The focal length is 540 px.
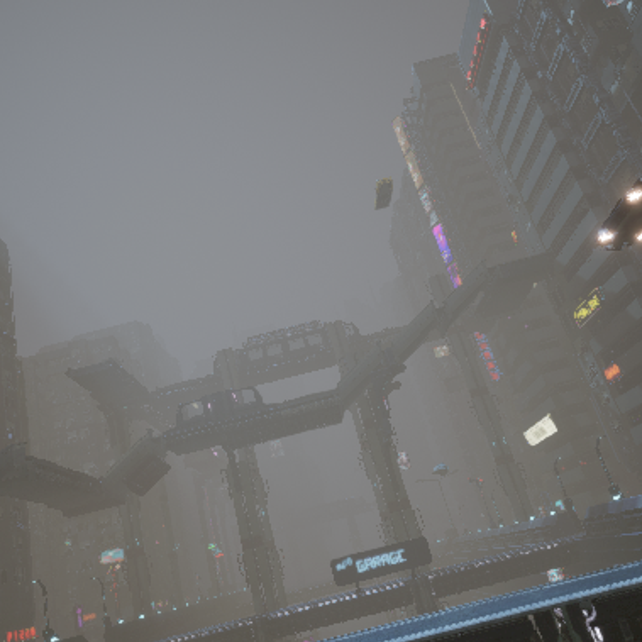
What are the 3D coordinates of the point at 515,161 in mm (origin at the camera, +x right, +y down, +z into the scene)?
(20492, -16334, 61104)

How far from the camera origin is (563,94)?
55536mm

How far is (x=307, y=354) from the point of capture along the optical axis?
7448 centimetres

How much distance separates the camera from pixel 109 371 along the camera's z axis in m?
61.6

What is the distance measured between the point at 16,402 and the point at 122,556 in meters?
30.0

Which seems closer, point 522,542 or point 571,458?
point 522,542

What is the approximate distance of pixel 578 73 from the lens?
4922 cm

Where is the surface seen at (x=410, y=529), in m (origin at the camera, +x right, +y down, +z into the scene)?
(8.98, 21.26, 53.01)

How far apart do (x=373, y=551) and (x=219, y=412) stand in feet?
67.8

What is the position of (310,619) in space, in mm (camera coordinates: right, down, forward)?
(-844, 24172, 41125)

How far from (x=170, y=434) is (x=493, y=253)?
52.4 meters

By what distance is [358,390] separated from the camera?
56.2m

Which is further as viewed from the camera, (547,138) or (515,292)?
(515,292)

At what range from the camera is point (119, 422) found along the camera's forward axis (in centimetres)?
6886

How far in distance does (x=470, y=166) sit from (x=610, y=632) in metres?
76.6

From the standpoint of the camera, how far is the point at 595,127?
52010mm

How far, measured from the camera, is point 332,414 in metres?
54.0

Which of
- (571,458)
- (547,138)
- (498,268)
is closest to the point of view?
(547,138)

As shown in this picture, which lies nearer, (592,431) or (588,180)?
(588,180)

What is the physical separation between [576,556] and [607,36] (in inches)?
1690

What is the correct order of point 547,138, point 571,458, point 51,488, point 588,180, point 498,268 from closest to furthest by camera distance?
point 51,488, point 588,180, point 547,138, point 498,268, point 571,458

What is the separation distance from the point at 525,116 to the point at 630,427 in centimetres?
3236

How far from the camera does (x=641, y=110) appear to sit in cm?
4813
